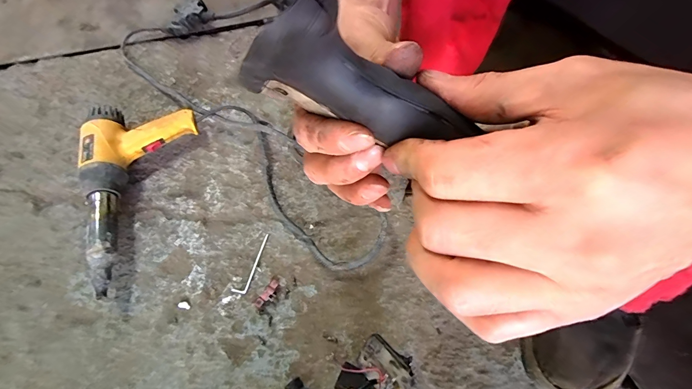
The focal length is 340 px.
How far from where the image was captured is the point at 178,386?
38.3 cm

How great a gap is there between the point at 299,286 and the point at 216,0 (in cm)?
65.3

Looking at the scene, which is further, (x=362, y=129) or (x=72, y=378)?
(x=72, y=378)

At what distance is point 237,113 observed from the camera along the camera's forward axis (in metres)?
0.58

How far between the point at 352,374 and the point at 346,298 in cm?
8.8

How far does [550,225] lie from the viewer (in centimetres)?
11.0

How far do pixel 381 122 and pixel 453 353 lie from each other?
354mm

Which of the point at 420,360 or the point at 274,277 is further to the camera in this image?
the point at 274,277

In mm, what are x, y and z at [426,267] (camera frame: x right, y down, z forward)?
(33, 30, 136)

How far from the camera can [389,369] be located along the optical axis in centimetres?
34.6

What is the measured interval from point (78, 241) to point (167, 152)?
175 mm

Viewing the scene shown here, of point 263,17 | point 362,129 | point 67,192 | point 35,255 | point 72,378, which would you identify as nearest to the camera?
point 362,129

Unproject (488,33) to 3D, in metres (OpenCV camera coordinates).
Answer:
(0.150, -0.171, 0.356)

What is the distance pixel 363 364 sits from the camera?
372mm

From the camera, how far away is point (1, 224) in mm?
482

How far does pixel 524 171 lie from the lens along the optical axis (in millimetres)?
110

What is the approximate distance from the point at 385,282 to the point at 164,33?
66.5 cm

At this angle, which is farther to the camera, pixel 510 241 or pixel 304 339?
pixel 304 339

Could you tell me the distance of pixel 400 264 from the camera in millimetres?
457

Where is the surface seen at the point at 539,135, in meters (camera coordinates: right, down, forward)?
(0.063, -0.019, 0.110)

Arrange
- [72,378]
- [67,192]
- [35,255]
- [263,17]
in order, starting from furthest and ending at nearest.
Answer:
[263,17], [67,192], [35,255], [72,378]

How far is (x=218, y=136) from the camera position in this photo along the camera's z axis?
56.0cm

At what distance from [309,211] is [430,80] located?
13.97 inches
